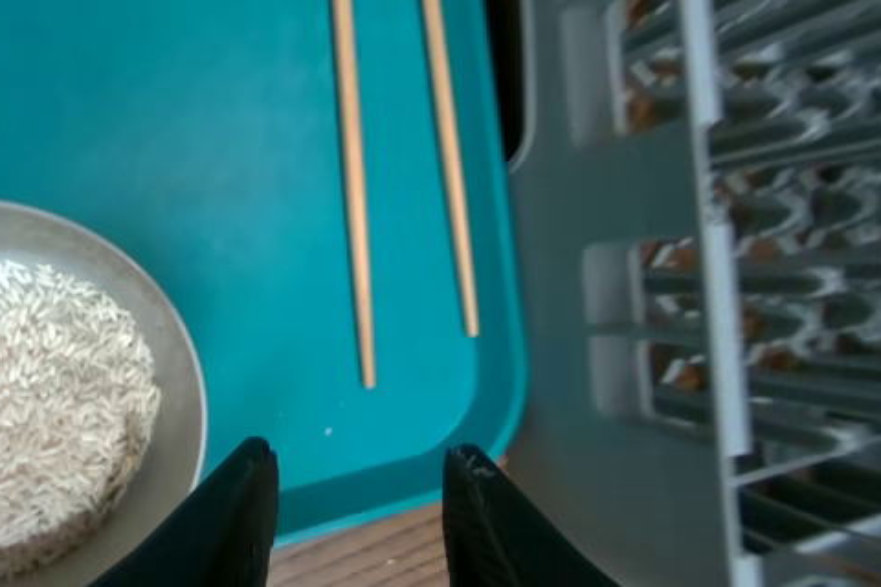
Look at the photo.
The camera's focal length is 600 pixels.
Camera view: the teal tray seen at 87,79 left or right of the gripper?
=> left
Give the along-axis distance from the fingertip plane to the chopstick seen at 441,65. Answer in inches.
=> 7.3
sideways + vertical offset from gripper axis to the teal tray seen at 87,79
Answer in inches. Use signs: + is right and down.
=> [-3.7, -1.5]
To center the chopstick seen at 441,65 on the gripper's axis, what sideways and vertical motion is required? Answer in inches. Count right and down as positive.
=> [1.3, -1.4]
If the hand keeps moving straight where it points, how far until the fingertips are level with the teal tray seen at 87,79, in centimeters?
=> 13.8
